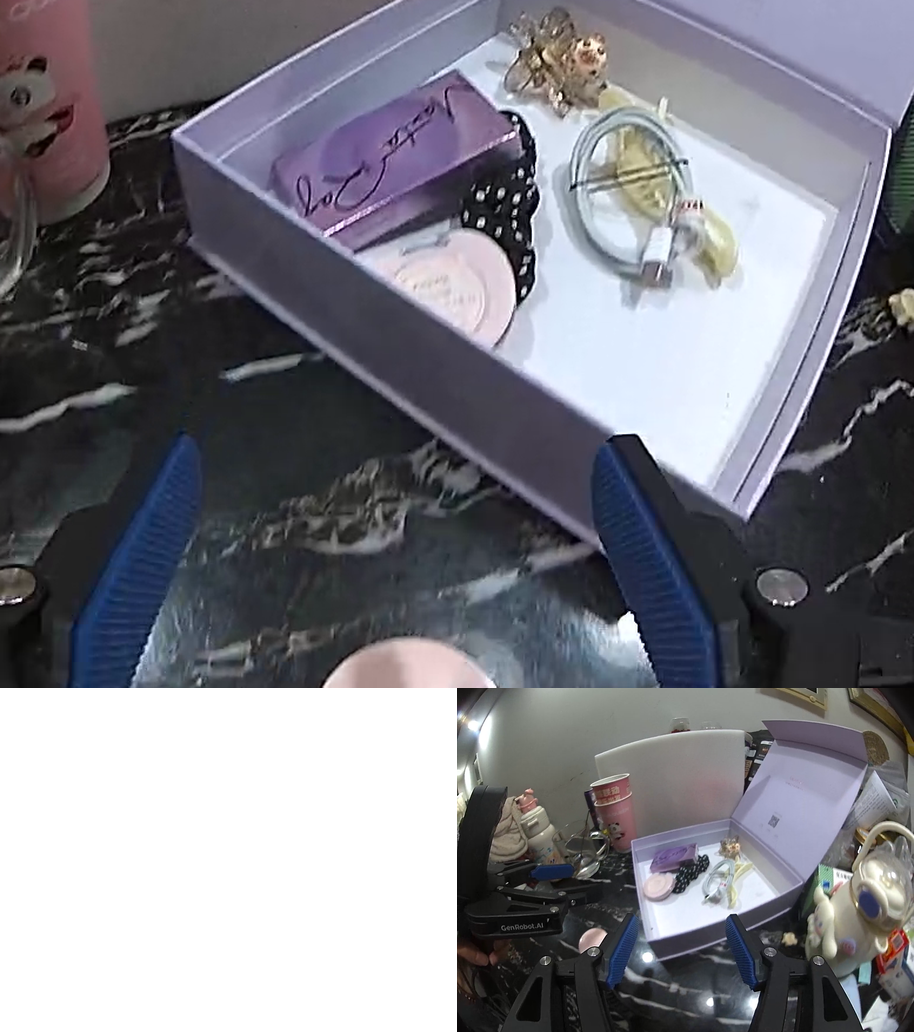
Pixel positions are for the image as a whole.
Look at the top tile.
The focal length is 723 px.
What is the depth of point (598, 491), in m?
0.112
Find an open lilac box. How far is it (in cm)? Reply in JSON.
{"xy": [484, 422], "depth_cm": 21.5}
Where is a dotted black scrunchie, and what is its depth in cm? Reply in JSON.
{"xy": [502, 195], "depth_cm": 27.0}
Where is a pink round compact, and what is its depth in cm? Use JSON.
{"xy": [452, 285], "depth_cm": 24.7}
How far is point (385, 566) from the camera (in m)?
0.206
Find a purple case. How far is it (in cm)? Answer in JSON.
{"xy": [392, 162], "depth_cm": 28.0}
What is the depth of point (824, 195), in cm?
31.0
